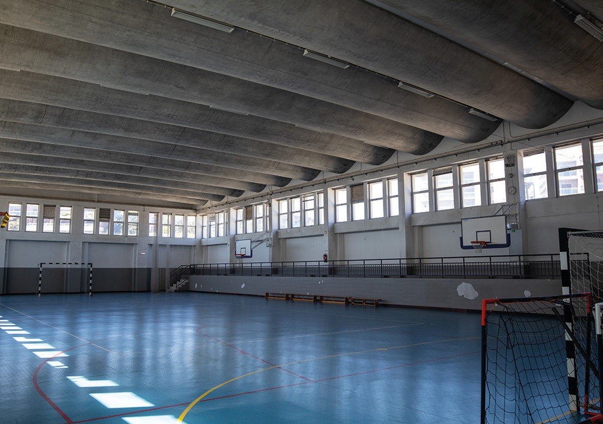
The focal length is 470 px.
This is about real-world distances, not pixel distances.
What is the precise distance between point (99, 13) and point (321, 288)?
70.4ft

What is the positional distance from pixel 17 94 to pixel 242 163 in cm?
1372

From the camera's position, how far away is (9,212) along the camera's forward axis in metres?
37.9

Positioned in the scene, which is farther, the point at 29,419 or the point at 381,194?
the point at 381,194

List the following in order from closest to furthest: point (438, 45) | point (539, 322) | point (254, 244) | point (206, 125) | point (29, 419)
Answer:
1. point (29, 419)
2. point (438, 45)
3. point (539, 322)
4. point (206, 125)
5. point (254, 244)

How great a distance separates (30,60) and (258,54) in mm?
7100

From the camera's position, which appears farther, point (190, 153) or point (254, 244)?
point (254, 244)

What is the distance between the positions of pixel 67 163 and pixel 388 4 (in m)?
24.6

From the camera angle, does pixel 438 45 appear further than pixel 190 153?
No

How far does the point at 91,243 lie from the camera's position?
1642 inches

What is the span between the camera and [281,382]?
818 centimetres

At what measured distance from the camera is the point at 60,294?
127ft

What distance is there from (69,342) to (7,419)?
23.3 ft

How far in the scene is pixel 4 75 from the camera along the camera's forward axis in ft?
55.1

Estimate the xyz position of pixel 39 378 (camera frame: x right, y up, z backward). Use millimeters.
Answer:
(-4607, -2925, -8338)

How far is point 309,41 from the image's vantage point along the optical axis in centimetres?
1338

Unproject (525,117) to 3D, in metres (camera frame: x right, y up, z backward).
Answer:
(9.34, 3.93, -19.82)

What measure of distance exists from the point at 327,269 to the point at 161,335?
18898mm

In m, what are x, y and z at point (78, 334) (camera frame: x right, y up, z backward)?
(-6.66, -3.66, -14.15)

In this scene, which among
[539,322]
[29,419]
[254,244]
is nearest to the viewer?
[29,419]

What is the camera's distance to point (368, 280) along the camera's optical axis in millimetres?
27237

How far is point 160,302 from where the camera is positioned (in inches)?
1158

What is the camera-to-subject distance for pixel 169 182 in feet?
119
